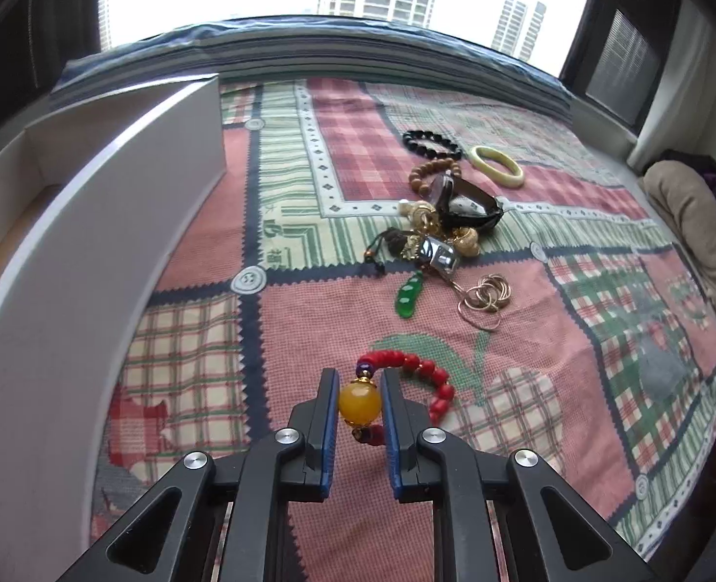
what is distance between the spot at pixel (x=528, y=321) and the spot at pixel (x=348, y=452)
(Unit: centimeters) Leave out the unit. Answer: 15.5
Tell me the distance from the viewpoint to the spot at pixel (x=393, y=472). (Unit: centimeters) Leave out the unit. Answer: 6.7
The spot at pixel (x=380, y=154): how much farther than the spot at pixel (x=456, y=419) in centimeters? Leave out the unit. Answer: 15.3
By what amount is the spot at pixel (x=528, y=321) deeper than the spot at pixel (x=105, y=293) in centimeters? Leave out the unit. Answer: 7.7
